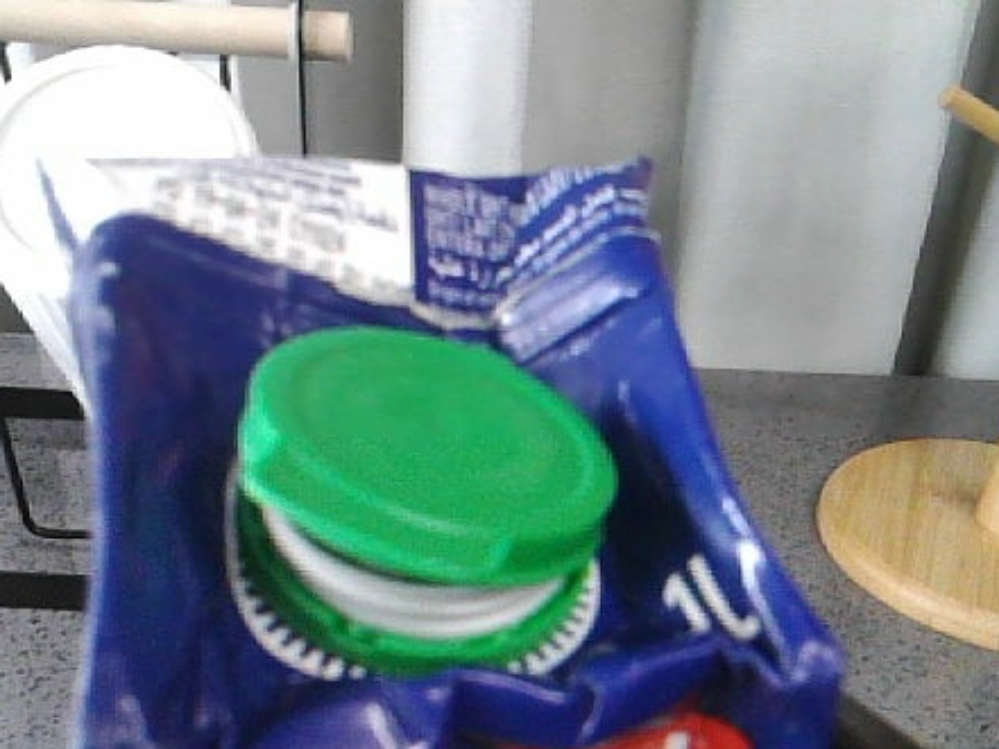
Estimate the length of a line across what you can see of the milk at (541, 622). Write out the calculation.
True span ≈ 5.1 cm
Opposite edges: (89, 622), (816, 622)
Span in the image = 816 − 89 = 727 px
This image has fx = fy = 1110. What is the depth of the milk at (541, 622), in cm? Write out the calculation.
Depth = focal length × true span / span in the image = 1110 × 5.1 / 727 = 7.8 cm
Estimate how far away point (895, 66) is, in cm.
46.0
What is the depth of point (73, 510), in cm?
40.8
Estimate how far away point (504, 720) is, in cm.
7.9
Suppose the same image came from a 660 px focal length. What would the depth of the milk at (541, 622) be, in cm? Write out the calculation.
Depth = focal length × true span / span in the image = 660 × 5.1 / 727 = 4.6 cm
